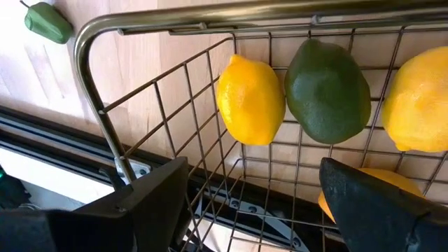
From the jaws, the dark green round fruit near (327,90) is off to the right as seen in the photo.
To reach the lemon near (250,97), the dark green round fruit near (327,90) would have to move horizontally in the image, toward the left.
